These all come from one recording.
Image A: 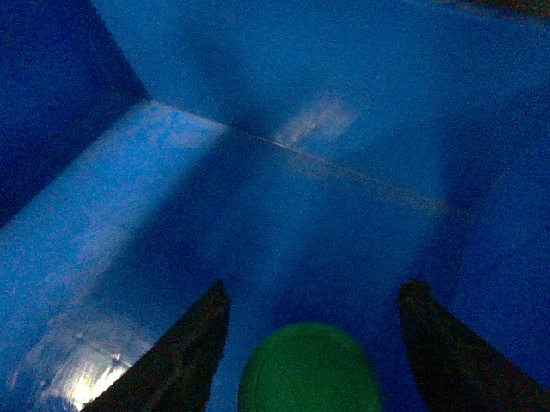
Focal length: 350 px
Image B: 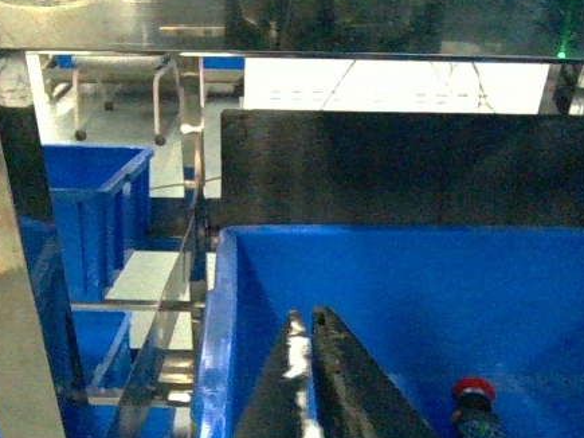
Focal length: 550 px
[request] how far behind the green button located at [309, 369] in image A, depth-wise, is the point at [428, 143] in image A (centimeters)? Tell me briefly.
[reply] By about 19.1 centimeters.
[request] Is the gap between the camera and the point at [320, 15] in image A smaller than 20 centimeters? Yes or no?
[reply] No.
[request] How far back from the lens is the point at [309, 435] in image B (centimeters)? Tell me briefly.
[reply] It's roughly 6.9 centimeters from the lens.
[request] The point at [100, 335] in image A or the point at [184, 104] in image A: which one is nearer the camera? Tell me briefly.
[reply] The closer one is the point at [100, 335] in image A.
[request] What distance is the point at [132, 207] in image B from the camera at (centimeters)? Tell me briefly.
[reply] Maybe 85.4 centimeters.
